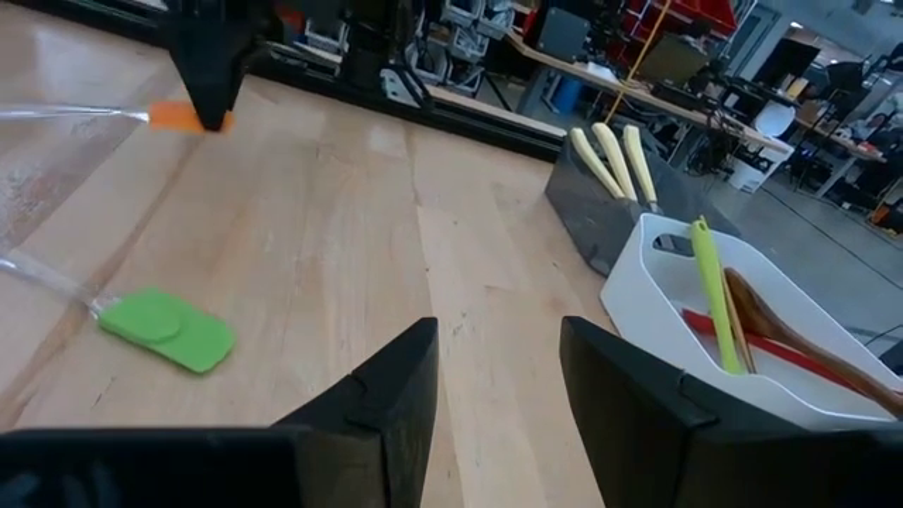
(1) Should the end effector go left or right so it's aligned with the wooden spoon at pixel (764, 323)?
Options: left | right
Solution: right
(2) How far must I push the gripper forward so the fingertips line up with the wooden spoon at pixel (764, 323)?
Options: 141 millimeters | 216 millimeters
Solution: 216 millimeters
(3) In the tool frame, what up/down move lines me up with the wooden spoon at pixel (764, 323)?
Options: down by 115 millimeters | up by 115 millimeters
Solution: down by 115 millimeters
